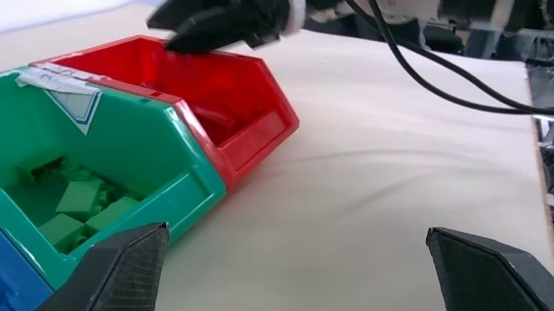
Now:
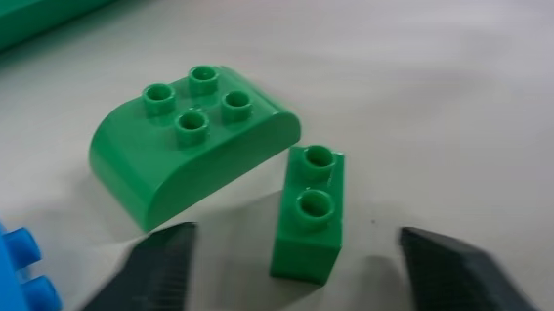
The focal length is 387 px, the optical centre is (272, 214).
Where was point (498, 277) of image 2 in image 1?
on the gripper
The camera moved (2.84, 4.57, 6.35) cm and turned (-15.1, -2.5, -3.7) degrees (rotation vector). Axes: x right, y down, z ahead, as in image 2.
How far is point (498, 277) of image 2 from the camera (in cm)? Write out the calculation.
Match in image 1: it moves with the camera, so can't triangulate
Depth by eye ~ 7.2 cm
